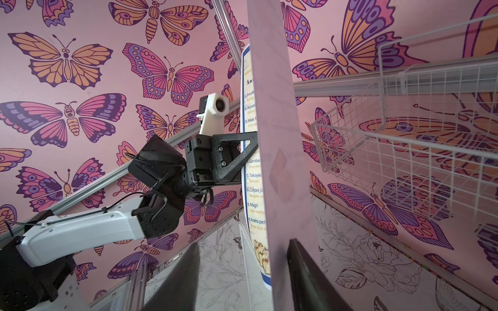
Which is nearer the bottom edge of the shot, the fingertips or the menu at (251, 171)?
The fingertips.
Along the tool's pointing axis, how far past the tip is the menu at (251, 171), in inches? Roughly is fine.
6 in.
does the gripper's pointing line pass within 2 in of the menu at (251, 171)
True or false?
True.
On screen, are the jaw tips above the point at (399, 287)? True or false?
True.
